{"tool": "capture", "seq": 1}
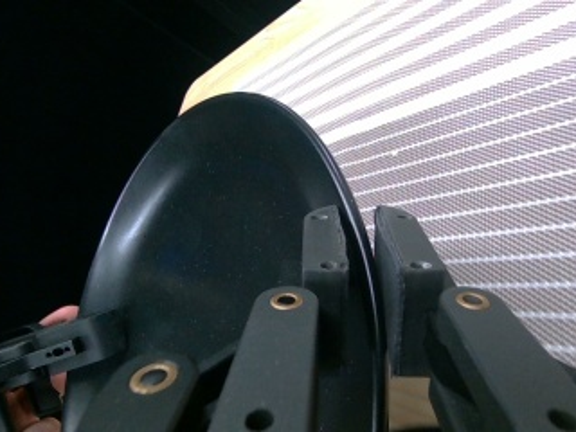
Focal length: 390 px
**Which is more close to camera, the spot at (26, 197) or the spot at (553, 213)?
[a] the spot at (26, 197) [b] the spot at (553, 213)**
b

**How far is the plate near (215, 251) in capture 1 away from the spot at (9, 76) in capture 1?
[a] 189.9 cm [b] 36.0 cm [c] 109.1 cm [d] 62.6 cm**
c

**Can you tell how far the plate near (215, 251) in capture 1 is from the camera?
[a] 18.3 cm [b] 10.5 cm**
a

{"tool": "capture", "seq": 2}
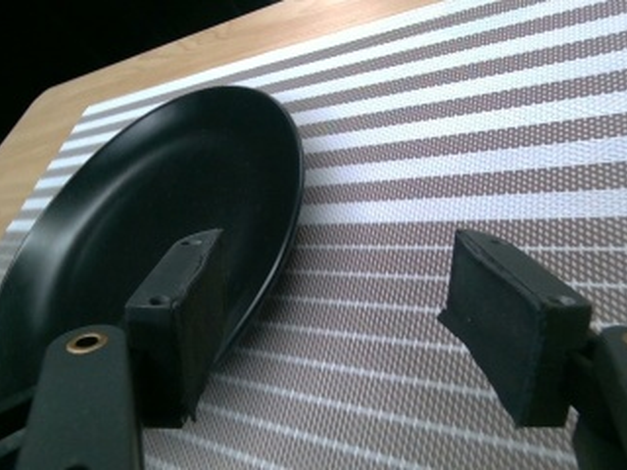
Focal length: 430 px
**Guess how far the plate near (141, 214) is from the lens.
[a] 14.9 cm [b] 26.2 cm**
b

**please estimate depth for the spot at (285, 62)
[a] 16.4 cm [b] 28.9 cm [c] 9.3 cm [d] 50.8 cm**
b

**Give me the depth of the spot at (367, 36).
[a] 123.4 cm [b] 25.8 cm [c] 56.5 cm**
b

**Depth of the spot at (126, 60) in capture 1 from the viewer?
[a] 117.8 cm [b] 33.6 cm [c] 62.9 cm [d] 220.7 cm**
a

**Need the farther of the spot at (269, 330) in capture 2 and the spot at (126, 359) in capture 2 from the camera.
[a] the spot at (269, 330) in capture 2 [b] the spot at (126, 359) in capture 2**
a

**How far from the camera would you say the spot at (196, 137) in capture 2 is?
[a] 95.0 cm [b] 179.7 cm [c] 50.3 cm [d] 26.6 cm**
d

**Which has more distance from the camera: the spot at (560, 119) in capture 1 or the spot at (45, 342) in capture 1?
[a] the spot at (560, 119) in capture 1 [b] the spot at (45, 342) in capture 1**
b

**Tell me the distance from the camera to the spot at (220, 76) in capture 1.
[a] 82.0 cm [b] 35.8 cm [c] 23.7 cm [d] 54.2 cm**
d

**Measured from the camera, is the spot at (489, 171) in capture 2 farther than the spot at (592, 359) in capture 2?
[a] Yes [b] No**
a

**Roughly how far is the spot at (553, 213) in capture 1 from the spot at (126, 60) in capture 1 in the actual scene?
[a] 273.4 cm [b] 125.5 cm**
b

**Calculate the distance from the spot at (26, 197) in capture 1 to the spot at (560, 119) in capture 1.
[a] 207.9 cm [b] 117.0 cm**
b

